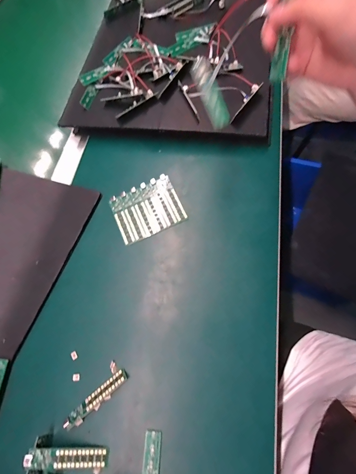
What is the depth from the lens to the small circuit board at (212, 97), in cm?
30.6
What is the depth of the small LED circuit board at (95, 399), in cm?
30.3
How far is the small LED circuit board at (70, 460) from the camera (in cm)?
27.5
